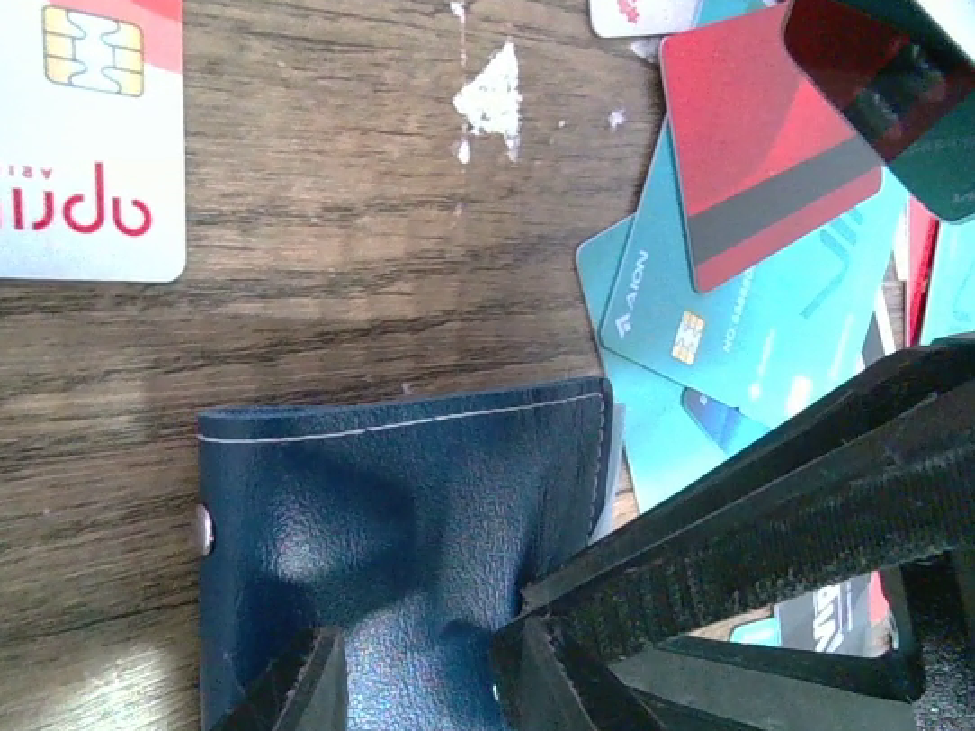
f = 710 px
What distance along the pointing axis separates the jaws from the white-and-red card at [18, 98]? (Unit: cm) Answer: 1.8 cm
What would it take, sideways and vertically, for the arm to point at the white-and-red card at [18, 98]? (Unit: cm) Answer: left by 4.9 cm, up by 7.0 cm
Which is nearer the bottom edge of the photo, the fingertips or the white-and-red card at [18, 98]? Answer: the fingertips
